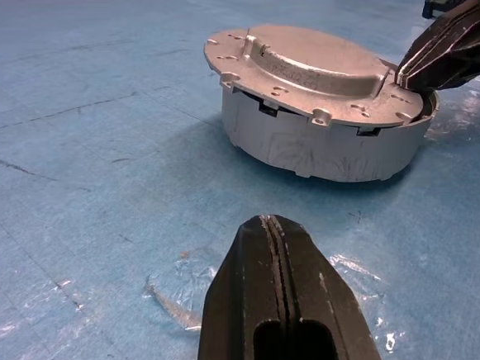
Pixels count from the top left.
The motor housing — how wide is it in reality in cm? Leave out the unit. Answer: 9.3
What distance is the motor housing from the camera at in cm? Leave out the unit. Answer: 12.6
